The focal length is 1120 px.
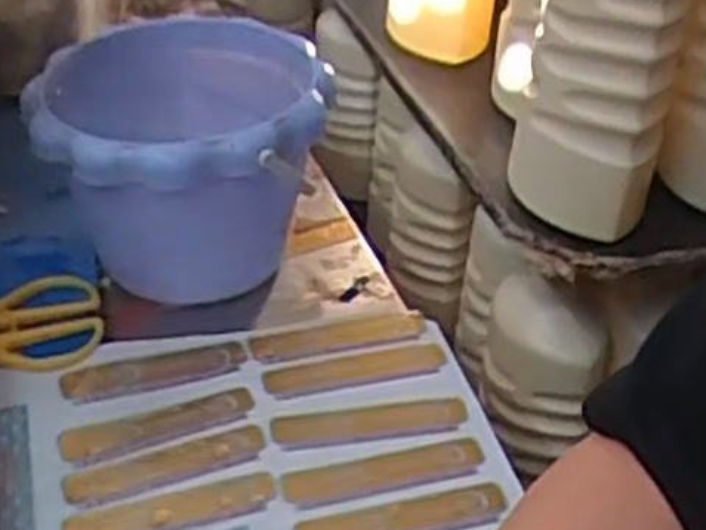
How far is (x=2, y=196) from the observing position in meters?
0.675

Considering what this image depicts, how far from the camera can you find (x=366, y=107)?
1.097 m

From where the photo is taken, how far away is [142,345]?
56.7 cm

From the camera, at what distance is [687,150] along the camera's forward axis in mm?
600

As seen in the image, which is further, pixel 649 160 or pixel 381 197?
pixel 381 197

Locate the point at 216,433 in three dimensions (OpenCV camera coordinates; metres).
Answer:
(-0.064, 0.079, 0.528)

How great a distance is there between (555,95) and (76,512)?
315mm

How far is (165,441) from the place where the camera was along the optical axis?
524 mm

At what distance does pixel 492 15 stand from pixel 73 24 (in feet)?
0.989

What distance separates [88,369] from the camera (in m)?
0.554

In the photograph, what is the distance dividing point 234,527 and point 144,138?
180 mm

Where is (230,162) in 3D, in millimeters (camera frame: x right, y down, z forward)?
(-57, -47, 519)

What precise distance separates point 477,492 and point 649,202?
0.677 ft

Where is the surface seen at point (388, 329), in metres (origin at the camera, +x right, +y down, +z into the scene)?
(0.019, 0.034, 0.591)

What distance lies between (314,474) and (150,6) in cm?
56.5

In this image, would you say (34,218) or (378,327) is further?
(34,218)

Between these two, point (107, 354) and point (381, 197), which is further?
point (381, 197)

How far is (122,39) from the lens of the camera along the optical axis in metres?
0.630

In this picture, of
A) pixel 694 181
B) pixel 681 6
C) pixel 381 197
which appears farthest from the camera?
pixel 381 197

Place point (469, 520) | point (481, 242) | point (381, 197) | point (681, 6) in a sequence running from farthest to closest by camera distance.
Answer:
point (381, 197) → point (481, 242) → point (681, 6) → point (469, 520)

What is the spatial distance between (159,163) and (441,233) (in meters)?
0.432

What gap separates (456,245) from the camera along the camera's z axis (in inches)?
35.81

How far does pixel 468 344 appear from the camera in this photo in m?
0.858
